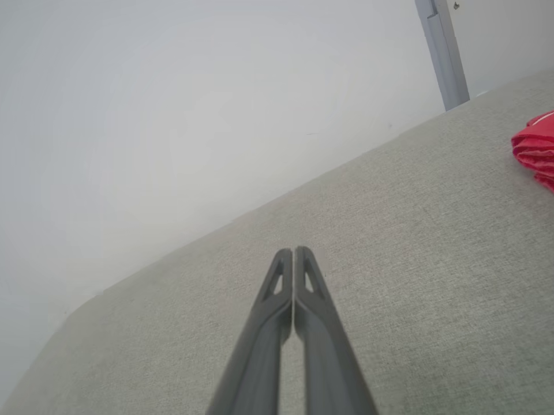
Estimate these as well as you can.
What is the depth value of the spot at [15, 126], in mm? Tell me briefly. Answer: About 571 mm.
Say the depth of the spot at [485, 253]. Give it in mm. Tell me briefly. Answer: Around 202 mm.
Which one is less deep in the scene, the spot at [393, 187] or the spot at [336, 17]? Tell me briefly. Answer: It's the spot at [393, 187].
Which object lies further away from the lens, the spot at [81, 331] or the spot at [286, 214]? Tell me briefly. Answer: The spot at [81, 331], I'd say.
